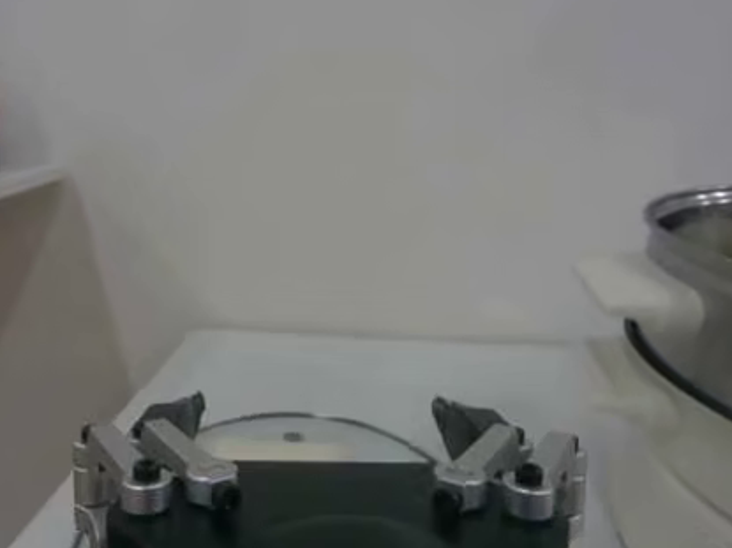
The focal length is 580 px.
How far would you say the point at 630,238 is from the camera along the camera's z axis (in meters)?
0.656

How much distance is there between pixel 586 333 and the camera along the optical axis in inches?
27.21

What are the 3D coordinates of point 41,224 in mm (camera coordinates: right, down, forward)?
(-426, -65, 715)

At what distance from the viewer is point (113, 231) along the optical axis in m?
0.710

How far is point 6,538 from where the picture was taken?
0.893 metres

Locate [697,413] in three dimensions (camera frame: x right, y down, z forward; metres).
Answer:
(0.171, 0.072, 0.322)

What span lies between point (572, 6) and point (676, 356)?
40.3 centimetres

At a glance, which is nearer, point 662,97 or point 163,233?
point 662,97

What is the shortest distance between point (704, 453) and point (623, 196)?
376 mm

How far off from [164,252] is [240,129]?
0.612ft

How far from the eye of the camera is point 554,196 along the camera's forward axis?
65.0 centimetres

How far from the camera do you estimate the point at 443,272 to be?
0.687 metres

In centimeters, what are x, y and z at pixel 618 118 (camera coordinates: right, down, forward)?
(25.5, -15.9, 62.1)

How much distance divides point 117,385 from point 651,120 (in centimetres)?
72.6

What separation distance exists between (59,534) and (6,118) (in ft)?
1.704

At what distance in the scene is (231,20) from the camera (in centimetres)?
62.1

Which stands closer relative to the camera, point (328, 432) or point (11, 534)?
point (328, 432)

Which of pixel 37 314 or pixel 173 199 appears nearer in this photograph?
pixel 173 199

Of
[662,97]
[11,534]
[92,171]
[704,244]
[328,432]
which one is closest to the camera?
[704,244]

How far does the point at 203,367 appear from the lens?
2.096 feet

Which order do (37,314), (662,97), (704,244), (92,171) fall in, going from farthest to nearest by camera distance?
(37,314), (92,171), (662,97), (704,244)

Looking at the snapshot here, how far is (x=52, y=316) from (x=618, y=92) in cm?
74.2

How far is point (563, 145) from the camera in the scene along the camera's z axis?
0.633 metres
